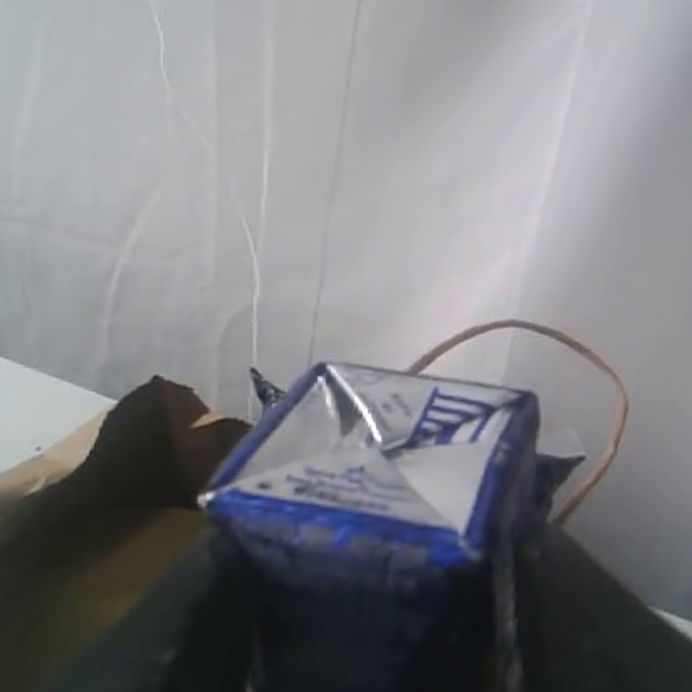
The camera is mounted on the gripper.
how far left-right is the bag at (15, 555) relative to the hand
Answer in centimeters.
9.0 cm to the left
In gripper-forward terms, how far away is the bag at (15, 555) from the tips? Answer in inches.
3.4 in
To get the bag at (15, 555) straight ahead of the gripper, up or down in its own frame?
down
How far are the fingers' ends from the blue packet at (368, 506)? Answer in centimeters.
2.3 cm
